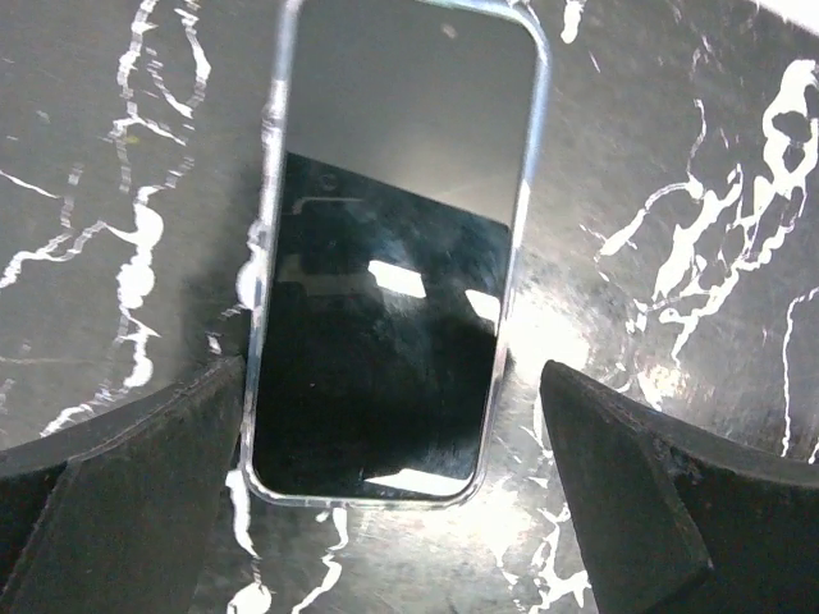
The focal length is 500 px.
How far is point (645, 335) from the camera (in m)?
0.169
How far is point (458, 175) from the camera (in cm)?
15.2
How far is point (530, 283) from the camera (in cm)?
15.9
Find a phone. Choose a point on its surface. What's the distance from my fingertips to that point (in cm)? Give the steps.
Where the fingertips would meet: pixel (393, 372), depth ≈ 14.9 cm
Phone: pixel (402, 131), depth ≈ 14.7 cm
Ahead = object depth - fingertip depth = 14.7 - 14.9 = -0.2 cm
Right of the fingertips ≈ 0.3 cm
Down from the fingertips ≈ -7.1 cm
Straight-line distance = √(ahead² + right² + down²) = √((-0.2)² + 0.3² + (-7.1)²) = 7.1 cm
